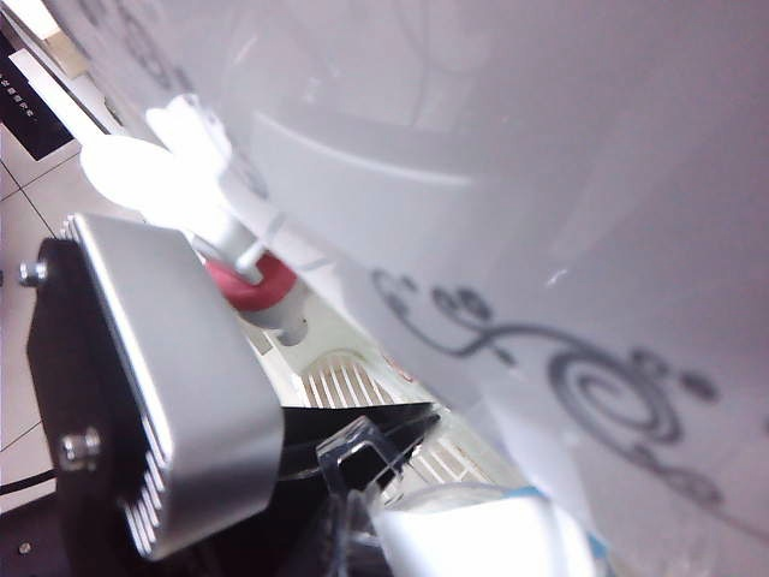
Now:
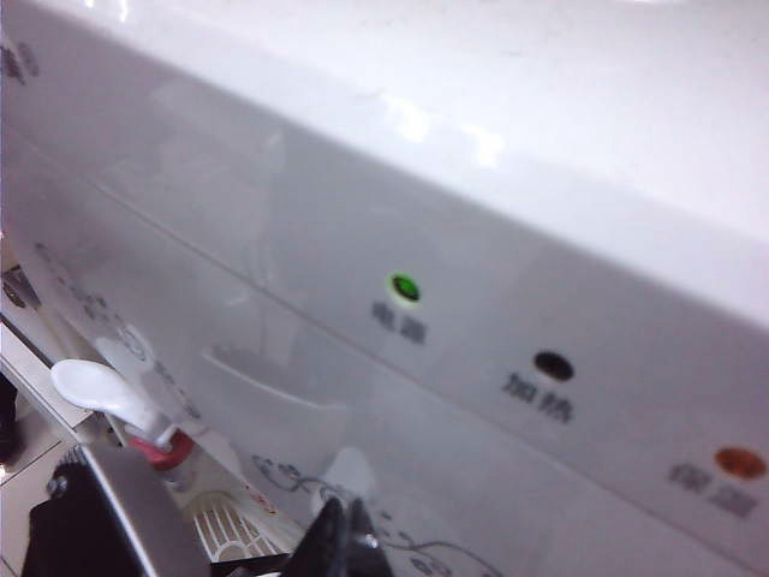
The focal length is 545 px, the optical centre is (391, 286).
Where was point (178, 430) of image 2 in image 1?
[267, 252]
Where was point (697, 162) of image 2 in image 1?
out of view
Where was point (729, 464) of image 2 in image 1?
out of view
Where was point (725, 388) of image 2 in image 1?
out of view
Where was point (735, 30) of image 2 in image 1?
out of view
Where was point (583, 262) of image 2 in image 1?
out of view
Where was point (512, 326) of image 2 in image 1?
out of view
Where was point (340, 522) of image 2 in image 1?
on the gripper
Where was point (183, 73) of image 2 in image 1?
out of view
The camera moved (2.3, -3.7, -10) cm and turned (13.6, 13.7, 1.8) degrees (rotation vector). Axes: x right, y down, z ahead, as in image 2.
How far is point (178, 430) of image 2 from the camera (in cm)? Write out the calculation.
In image 1: (267, 252)
Lens distortion: small
Without the rotation = (267, 252) rotated by (-13.6, -13.7, -1.8) degrees = (116, 392)
Parallax in x = 116 - 178 = -62 px
Pixels from centre = 116 - 391 = -275 px
Depth = (focal length · move right - pixels from centre · move ahead) / parallax = (545 · 2.3 - (-275) · (-10)) / (-62) = (1253.5 - 2750) / (-62) = -1496.5 / (-62) = 24.1 cm
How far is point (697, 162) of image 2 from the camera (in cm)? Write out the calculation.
In image 1: out of view, so can't triangulate
Depth ≈ 6.5 cm
